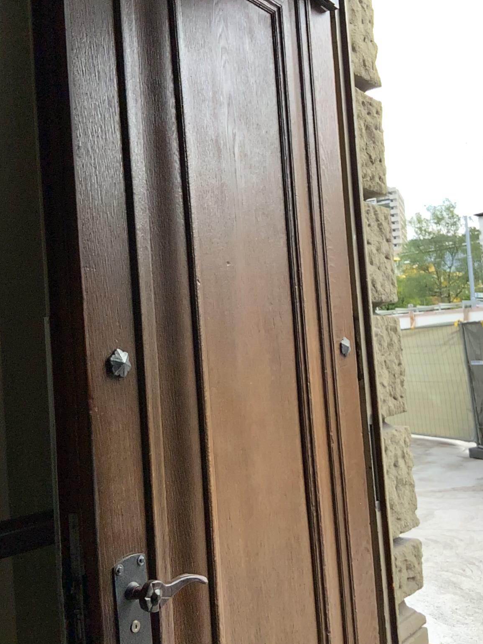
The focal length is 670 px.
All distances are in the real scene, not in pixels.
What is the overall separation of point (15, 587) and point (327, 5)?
2.21m

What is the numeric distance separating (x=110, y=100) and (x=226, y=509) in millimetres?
992

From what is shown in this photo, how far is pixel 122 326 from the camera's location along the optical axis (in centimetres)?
144

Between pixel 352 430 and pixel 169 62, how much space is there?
123 cm

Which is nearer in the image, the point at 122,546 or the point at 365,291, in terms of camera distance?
the point at 122,546

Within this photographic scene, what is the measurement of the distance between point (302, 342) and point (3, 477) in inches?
43.4

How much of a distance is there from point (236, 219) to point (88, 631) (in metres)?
1.04

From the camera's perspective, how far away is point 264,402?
1828mm

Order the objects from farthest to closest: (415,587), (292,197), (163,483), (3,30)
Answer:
(415,587)
(3,30)
(292,197)
(163,483)

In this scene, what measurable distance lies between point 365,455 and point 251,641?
753 millimetres

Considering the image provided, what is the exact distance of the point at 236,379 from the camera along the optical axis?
1737 millimetres

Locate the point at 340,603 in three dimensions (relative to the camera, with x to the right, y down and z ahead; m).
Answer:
(0.29, 0.84, 2.01)

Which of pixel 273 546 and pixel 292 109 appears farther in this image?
pixel 292 109

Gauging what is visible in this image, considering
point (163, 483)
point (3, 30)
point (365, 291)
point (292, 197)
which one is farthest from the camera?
point (365, 291)

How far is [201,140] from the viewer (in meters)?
1.71

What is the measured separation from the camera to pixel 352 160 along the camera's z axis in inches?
94.6

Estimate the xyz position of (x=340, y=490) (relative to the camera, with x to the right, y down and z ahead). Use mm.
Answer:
(304, 519, 2071)

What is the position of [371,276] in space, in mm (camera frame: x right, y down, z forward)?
(588, -207, 3029)

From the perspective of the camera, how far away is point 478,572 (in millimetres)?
4347

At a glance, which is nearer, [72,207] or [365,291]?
[72,207]

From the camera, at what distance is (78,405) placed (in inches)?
53.7

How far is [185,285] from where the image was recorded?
1.59 metres

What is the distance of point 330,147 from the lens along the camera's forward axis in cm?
223
